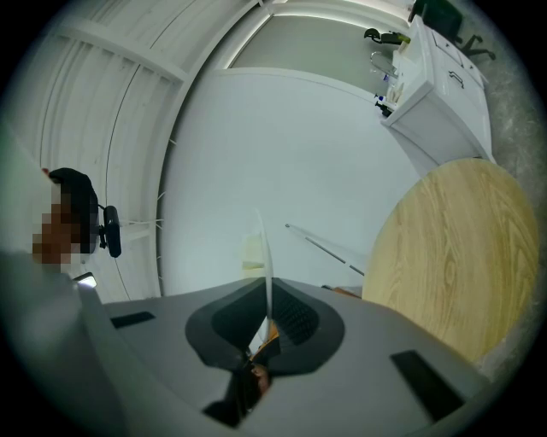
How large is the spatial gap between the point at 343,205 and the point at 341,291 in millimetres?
685

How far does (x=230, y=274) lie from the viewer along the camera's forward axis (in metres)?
1.230

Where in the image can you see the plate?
(265, 255)

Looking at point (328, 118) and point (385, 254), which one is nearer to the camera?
point (385, 254)

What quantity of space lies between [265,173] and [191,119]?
113.1 cm

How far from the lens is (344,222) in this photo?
869 mm

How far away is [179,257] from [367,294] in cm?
195.1

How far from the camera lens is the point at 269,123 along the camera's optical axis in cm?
89.3

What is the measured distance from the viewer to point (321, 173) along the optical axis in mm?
861

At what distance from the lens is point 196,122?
1074 millimetres

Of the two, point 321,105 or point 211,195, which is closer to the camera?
point 321,105

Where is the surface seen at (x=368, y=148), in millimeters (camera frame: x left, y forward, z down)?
(-674, 734, -486)

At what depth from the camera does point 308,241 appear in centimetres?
96.0

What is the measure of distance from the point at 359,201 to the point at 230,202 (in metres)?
1.027

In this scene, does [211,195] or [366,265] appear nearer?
[366,265]

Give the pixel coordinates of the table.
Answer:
(453, 255)

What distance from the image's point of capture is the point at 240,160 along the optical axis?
3.305ft

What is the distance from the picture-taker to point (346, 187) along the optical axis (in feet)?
2.724

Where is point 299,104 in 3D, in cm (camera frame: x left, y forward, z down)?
(-19.8, 80.4, -86.5)
